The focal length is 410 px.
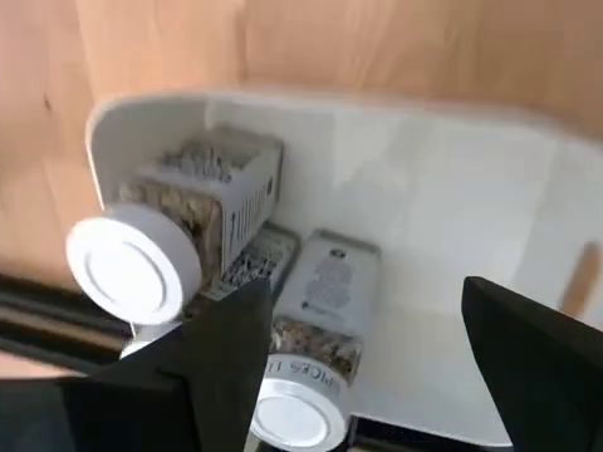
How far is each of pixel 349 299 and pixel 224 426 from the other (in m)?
0.123

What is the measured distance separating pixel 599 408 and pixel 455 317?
19.1 centimetres

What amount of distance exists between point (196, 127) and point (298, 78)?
0.058 meters

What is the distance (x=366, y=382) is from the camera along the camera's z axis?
0.217m

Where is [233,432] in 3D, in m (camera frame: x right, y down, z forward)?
(-0.013, 0.041, 0.081)

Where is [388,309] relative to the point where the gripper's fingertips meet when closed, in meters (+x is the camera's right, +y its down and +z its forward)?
(0.038, 0.032, 0.143)

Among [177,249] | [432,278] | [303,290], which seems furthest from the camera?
[432,278]

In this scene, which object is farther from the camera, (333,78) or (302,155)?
(302,155)

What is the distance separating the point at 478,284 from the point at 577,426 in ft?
0.128

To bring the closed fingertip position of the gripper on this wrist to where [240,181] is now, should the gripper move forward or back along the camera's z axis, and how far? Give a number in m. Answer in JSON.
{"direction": "forward", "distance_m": 0.057}

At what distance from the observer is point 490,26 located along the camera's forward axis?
0.170 metres

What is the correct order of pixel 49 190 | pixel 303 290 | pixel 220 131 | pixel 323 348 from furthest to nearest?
pixel 49 190
pixel 220 131
pixel 303 290
pixel 323 348

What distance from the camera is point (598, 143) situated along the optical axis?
179 millimetres

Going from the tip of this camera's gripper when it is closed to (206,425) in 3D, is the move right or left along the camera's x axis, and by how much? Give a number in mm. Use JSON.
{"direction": "left", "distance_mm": 33}

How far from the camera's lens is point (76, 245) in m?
0.140

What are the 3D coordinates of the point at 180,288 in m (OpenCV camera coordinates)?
(-0.040, 0.021, 0.137)

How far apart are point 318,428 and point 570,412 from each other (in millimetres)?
116

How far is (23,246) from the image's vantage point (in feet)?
1.040

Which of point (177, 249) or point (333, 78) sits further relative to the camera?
point (333, 78)

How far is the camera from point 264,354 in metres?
0.103

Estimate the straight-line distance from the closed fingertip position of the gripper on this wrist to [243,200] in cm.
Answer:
8.2

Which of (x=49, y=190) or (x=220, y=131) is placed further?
(x=49, y=190)

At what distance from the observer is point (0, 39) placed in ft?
0.775

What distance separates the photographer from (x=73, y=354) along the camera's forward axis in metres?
0.333

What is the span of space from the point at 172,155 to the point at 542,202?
177mm

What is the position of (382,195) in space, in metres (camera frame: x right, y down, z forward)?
(0.044, -0.017, 0.220)

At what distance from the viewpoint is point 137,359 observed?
66 millimetres
